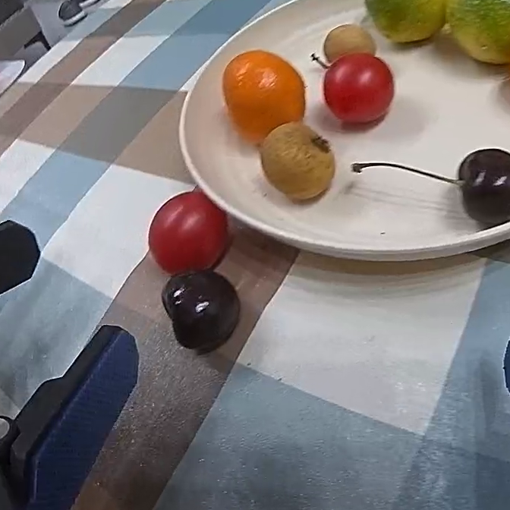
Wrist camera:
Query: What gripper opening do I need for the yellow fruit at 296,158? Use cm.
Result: Somewhere near 3.4 centimeters.
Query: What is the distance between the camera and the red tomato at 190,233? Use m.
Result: About 0.185 meters.
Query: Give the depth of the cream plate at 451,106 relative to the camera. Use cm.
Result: 23.4 centimeters from the camera.
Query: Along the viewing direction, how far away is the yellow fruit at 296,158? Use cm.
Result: It's 19.3 centimeters away.
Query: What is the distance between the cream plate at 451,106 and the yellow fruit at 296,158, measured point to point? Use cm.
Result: ~9.5 centimeters
